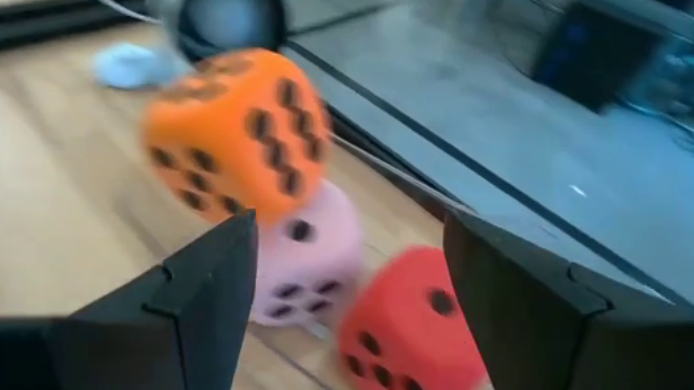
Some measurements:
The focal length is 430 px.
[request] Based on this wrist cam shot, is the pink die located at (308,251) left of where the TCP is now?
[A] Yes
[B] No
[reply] [A]
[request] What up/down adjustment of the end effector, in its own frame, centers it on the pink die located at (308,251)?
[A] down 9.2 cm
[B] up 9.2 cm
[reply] [A]
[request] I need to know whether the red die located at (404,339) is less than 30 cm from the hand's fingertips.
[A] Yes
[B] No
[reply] [A]
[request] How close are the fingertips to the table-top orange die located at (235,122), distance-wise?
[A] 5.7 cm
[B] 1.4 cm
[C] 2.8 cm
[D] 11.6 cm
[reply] [D]
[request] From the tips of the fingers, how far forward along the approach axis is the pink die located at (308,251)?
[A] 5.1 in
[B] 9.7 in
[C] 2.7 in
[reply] [A]
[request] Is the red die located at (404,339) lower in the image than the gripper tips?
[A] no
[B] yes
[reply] [B]
